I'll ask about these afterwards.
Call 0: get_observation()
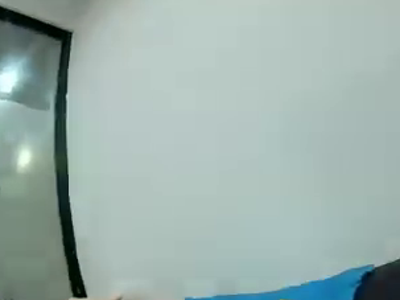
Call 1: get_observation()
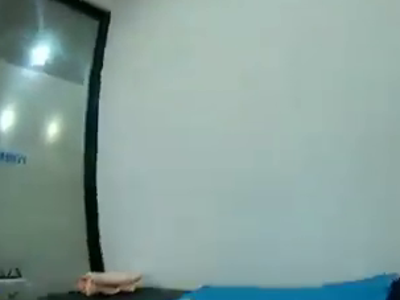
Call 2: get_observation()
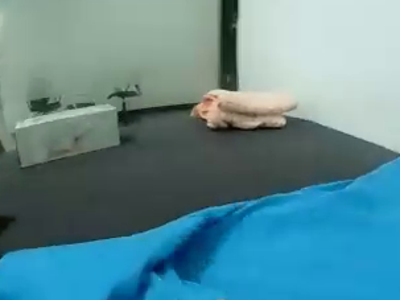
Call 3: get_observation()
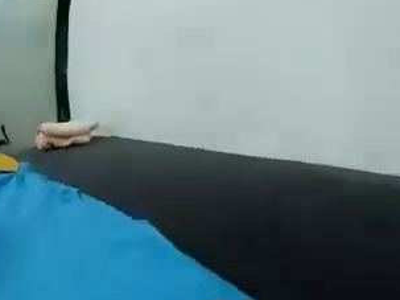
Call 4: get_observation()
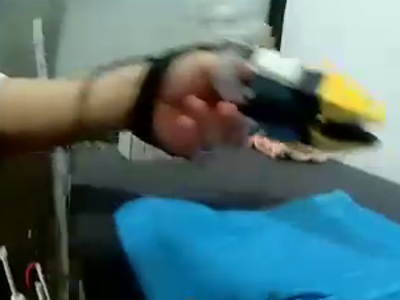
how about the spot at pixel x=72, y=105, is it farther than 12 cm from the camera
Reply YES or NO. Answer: YES.
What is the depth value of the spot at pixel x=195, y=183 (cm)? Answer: 41.2
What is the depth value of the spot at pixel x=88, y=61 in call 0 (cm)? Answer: 128.4
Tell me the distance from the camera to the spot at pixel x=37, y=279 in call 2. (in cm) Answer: 15.2
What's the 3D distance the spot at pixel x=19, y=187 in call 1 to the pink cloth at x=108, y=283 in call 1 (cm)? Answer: 58.2
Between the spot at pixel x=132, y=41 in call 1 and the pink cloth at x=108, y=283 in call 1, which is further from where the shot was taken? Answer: spot at pixel x=132, y=41 in call 1
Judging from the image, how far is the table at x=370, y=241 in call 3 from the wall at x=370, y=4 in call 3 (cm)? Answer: 35.5
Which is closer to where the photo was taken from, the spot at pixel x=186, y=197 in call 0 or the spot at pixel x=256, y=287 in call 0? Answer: spot at pixel x=256, y=287 in call 0
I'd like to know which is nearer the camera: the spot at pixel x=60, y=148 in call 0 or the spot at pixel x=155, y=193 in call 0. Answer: spot at pixel x=155, y=193 in call 0
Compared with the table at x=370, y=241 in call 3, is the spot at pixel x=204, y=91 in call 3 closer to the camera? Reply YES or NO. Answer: NO.
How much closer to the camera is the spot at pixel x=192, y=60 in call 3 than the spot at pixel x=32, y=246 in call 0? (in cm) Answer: 39.9
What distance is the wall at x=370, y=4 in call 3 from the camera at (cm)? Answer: 32.8
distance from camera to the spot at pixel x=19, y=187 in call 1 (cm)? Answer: 97.4
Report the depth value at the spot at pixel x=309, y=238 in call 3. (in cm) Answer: 20.4
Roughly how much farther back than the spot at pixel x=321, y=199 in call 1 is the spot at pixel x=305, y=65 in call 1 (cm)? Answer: 8.4
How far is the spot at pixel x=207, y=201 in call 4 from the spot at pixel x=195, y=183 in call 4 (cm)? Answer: 7.6
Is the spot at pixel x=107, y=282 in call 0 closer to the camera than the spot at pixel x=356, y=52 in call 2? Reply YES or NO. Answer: NO.
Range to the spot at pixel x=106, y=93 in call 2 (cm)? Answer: 82.2
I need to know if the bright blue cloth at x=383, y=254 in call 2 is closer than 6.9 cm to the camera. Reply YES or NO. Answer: NO.
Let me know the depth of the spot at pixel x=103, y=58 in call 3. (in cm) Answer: 83.1
